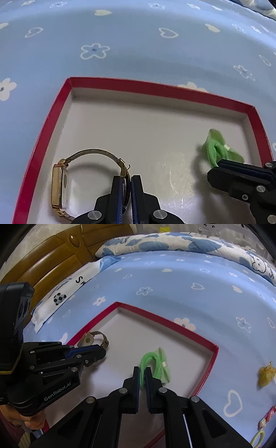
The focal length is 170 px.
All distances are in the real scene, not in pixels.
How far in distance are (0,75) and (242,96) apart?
0.343 metres

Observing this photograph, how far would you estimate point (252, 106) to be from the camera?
0.560ft

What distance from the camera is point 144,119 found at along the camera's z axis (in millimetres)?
169

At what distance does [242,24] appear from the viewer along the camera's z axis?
44.4 centimetres

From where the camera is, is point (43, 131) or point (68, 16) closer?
point (43, 131)

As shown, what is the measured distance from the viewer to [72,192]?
118mm

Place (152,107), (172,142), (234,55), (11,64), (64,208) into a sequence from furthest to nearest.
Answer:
(234,55)
(11,64)
(152,107)
(172,142)
(64,208)

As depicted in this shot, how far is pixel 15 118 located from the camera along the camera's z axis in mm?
152

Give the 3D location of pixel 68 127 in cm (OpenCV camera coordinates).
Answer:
(-6.5, 1.3, 15.5)

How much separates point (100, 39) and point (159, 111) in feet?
0.504

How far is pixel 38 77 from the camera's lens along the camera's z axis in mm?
190

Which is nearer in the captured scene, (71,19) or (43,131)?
(43,131)

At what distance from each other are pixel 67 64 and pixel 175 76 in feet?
0.451

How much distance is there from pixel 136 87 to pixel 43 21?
0.903ft

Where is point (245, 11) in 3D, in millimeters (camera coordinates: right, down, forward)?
(524, -511, 627)

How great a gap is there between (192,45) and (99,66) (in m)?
0.162

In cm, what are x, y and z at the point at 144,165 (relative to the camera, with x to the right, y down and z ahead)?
(0.6, 4.4, 14.1)

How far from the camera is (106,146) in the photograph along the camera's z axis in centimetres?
14.8

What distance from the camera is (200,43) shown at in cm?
28.2

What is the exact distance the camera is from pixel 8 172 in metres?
0.117

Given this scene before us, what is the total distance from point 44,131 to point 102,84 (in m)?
0.072

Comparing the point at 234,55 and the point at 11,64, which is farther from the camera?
the point at 234,55

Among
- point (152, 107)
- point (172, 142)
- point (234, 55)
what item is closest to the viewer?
point (172, 142)
